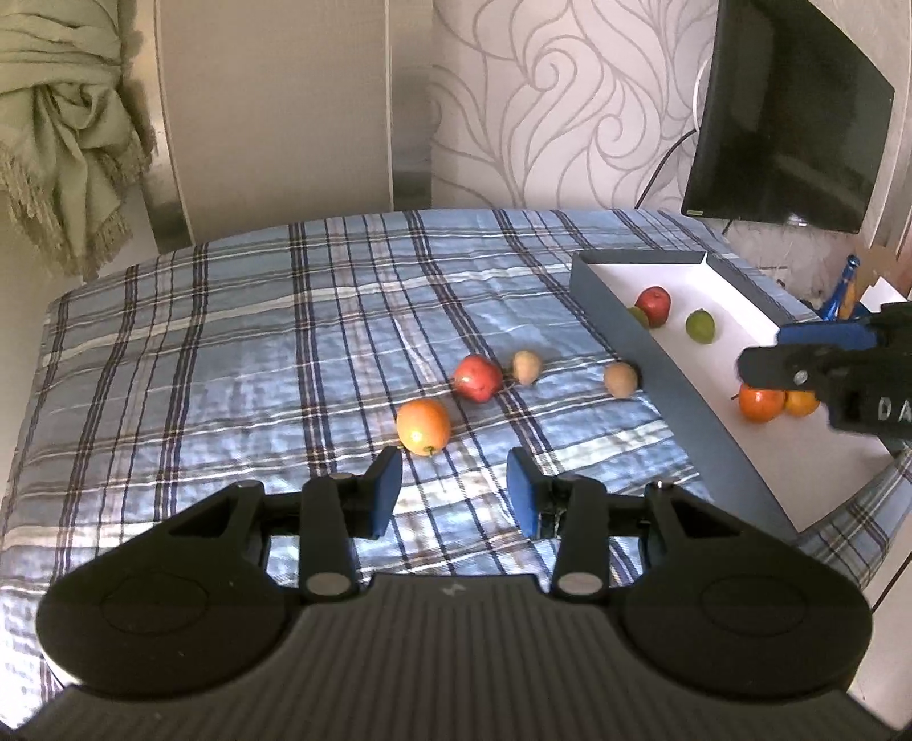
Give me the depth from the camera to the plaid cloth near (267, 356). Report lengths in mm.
310 millimeters
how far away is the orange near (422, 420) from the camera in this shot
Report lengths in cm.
24 centimeters
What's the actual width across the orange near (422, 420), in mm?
30 millimeters
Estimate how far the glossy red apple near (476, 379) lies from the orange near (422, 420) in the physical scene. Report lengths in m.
0.05 meters
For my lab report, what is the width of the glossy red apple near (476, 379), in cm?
3 centimeters
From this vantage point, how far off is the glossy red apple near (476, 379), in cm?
27 centimeters
